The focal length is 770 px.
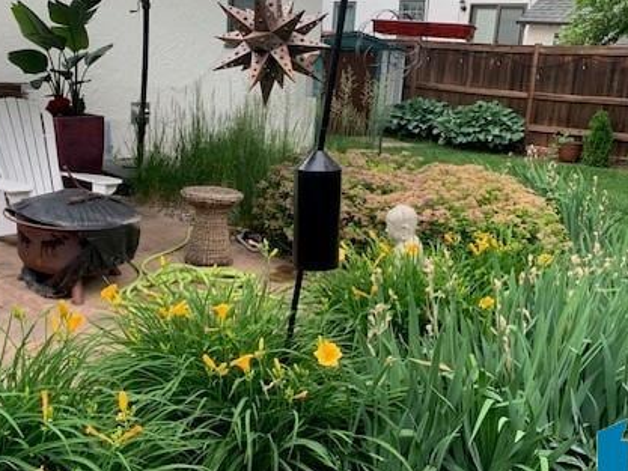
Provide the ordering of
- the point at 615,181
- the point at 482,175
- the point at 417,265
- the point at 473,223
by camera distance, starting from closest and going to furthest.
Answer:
the point at 417,265
the point at 473,223
the point at 482,175
the point at 615,181

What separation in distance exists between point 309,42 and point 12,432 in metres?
2.25

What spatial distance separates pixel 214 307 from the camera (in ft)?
8.73

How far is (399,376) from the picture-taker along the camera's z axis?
249 cm

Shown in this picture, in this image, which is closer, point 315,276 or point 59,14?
point 315,276

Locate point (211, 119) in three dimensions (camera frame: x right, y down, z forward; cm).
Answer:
(-91, -102, 685)

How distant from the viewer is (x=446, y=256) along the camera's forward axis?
11.2 feet

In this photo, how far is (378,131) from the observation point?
835cm

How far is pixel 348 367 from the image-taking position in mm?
2550

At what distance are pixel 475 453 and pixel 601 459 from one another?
608 millimetres

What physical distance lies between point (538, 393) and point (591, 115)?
10.2 metres

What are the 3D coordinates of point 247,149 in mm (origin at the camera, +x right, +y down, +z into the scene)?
(-513, -661, 5971)

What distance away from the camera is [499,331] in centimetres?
261

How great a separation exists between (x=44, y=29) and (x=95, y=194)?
7.05 feet

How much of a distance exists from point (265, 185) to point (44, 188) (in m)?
1.53

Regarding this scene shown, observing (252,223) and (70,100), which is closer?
(252,223)

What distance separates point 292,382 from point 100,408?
0.59 metres

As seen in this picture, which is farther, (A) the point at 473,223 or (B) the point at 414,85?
(B) the point at 414,85

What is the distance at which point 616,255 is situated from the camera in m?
3.71

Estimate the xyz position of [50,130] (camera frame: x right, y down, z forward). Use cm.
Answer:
(-183, -73, 532)

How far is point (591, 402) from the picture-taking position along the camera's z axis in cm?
275

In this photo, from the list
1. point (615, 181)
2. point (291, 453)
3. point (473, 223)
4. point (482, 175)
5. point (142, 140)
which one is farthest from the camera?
point (615, 181)

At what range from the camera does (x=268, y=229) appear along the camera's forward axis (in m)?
5.18
